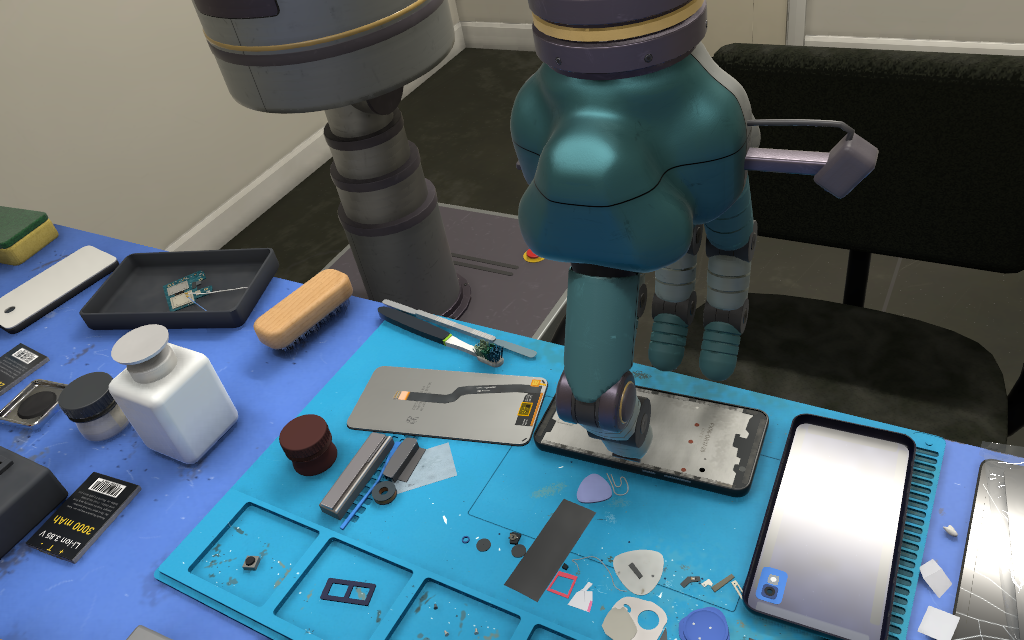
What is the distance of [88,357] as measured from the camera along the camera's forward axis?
2.523ft

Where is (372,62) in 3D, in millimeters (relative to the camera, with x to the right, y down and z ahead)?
(-184, -340, 1085)

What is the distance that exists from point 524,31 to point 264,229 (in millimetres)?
1289

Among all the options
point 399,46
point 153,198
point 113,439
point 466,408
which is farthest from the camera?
point 153,198

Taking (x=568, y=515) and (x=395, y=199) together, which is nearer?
(x=568, y=515)

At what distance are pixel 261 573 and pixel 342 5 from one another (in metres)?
0.74

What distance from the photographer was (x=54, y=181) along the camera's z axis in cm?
192.0

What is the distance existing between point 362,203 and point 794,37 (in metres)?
1.83

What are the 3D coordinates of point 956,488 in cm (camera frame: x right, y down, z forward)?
(27.7, 10.5, 51.3)

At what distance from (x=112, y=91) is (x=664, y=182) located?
197.8 centimetres

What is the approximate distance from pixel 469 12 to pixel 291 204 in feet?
3.80

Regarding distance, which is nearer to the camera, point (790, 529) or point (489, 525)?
point (790, 529)

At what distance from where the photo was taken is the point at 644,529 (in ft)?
1.72

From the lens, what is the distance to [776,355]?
103.5 cm

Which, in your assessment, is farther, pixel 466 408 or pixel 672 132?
pixel 466 408

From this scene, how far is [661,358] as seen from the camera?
1.891 feet

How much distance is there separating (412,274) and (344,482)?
33.44 inches

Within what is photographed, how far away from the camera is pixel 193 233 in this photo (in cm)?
227.8

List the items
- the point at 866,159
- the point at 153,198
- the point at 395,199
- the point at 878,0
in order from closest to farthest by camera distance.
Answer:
the point at 866,159 → the point at 395,199 → the point at 153,198 → the point at 878,0

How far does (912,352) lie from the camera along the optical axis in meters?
1.00

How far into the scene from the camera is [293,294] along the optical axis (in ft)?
2.40

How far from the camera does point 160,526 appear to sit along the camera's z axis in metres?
0.60

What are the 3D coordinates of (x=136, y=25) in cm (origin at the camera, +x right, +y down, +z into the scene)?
(-92.3, -72.4, 201.9)
